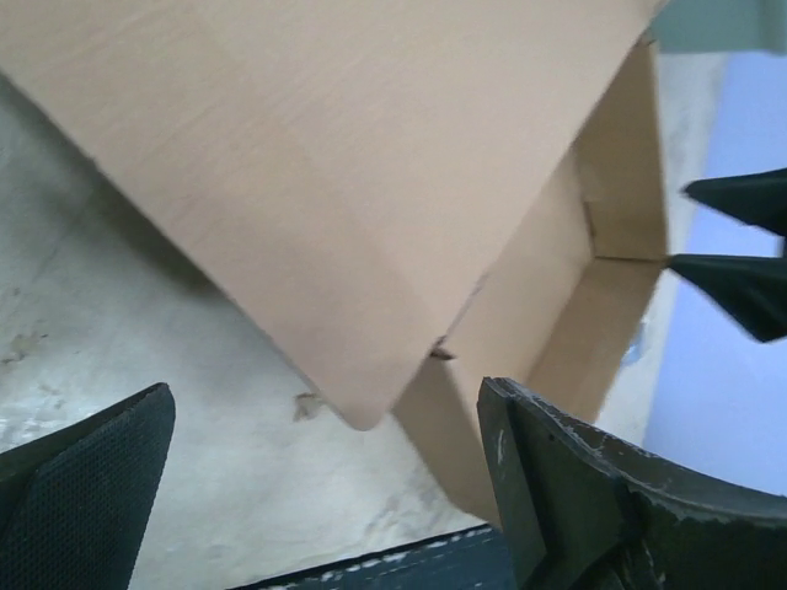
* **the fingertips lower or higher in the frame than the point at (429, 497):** higher
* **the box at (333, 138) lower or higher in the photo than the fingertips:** higher
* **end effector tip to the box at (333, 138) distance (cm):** 7.7
